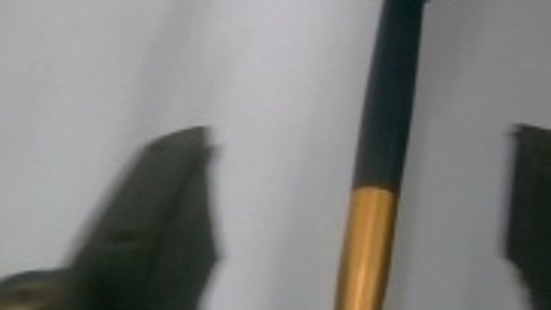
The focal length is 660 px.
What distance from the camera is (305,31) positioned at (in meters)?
0.22

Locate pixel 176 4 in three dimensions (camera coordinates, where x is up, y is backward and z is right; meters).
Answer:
(0.050, -0.215, -0.032)

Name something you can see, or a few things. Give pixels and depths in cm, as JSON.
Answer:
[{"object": "pen", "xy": [383, 91], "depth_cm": 11.0}]

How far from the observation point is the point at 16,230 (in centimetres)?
18.5

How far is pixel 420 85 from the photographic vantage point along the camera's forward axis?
0.21 meters

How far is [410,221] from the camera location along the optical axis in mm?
197

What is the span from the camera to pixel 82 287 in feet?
0.23

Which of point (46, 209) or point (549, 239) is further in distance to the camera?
point (46, 209)

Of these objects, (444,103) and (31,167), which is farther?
(444,103)

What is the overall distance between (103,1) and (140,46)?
0.066ft

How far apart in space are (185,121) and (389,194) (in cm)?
11.2

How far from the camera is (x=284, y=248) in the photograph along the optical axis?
191mm

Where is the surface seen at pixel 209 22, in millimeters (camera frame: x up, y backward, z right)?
(43, -214, -21)

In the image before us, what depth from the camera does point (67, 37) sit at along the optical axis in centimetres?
20.7

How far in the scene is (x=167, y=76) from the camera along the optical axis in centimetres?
20.5

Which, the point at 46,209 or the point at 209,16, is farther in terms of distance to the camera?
the point at 209,16

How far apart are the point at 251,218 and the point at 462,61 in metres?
0.09

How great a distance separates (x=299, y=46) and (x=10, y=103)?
0.09 m
